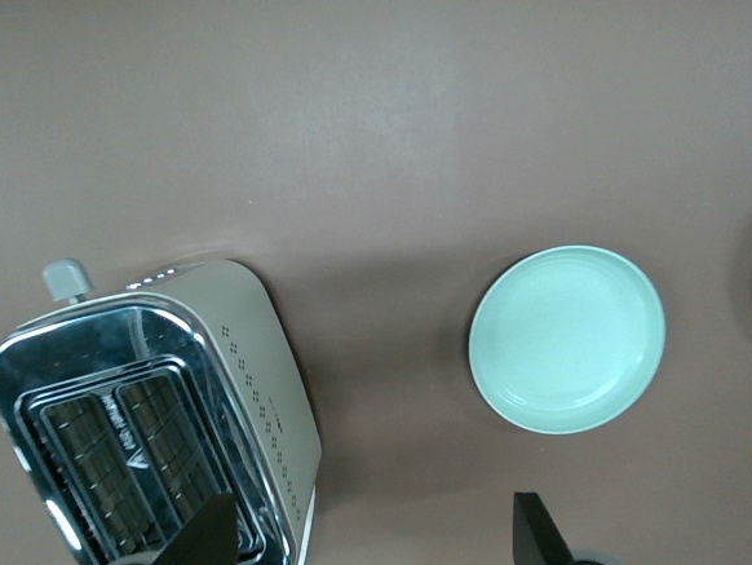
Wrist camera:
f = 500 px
Tell me whether the toaster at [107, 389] sits left of the fingers. Answer in JSON.
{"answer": true}
Distance from the jaw tips to the toaster along the approach axis? Use m. Answer in JSON.
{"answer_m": 0.157}
